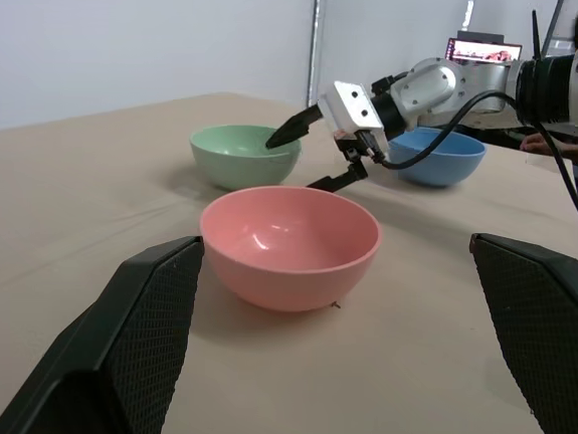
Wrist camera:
Q1. How far does the camera sit from point (131, 218)?
[1] 0.38 m [2] 0.60 m [3] 0.24 m
A1. [1]

Q2. depth of point (551, 424)
[1] 0.04 m [2] 0.07 m
A2. [2]

Q3. Which of point (442, 84) and point (443, 214) is the camera farther from?
[1] point (443, 214) [2] point (442, 84)
A3. [1]

